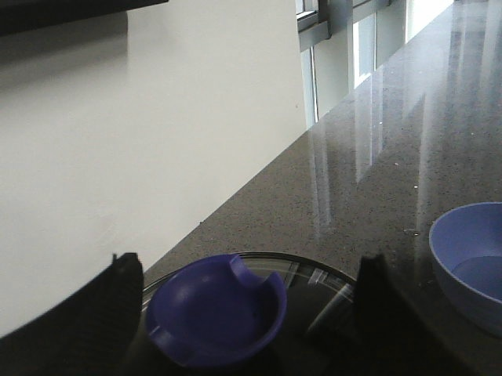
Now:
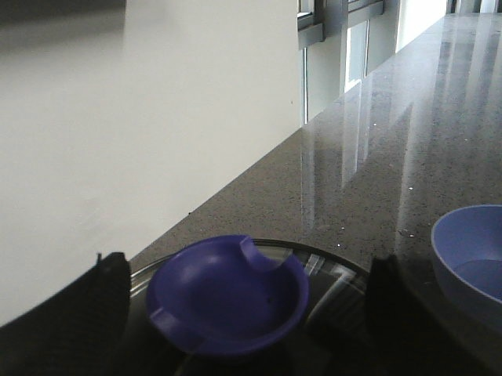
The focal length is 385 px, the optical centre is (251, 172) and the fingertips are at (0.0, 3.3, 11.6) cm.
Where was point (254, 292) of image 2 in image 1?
[241, 307]
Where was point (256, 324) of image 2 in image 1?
[241, 336]
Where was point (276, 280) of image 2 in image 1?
[260, 295]
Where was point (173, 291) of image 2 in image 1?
[170, 309]
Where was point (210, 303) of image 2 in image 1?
[202, 319]
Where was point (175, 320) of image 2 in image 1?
[170, 337]
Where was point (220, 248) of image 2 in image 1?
[212, 268]
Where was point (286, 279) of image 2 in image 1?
[268, 294]
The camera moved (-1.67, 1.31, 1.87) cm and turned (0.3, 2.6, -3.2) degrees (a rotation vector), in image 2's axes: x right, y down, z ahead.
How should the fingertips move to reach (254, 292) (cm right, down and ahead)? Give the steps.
Match in image 1: (241, 307)
Lens distortion: small
With the camera's turn undone = (241, 307) rotated by (-0.3, -2.6, 3.2) degrees = (216, 308)
Disparity in x = 216 − 254 = -38 px
Pixels from centre = 216 − 251 = -35 px
Depth = (focal length × move right − pixels from centre × move ahead) / disparity = (385 × (-1.67) − (-35) × 1.87) / (-38) = (-642.95 − (-65.45)) / (-38) = -577.5 / (-38) = 15.2 cm
Right of the camera = (x − centre x) × depth / focal length = (254 − 251) × 15.2 / 385 = 0.1 cm
Down from the camera = (y − centre y) × depth / focal length = (292 − 172) × 15.2 / 385 = 4.7 cm
Offset = (right, down, depth) − fingertips = (0.1, 4.7, 15.2) − (0.0, 3.3, 11.6) = (0.1, 1.4, 3.6) cm
Between the fingers? no
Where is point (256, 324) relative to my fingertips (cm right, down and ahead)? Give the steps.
Match in image 1: (241, 336)
Lens distortion: small
With the camera's turn undone = (241, 336) rotated by (-0.3, -2.6, 3.2) degrees = (214, 338)
Disparity in x = 214 − 256 = -42 px
Pixels from centre = 214 − 251 = -37 px
Depth = (focal length × move right − pixels from centre × move ahead) / disparity = (385 × (-1.67) − (-37) × 1.87) / (-42) = (-642.95 − (-69.19)) / (-42) = -573.76 / (-42) = 13.7 cm
Right of the camera = (x − centre x) × depth / focal length = (256 − 251) × 13.7 / 385 = 0.2 cm
Down from the camera = (y − centre y) × depth / focal length = (324 − 172) × 13.7 / 385 = 5.4 cm
Offset = (right, down, depth) − fingertips = (0.2, 5.4, 13.7) − (0.0, 3.3, 11.6) = (0.2, 2.1, 2.1) cm
Between the fingers? no
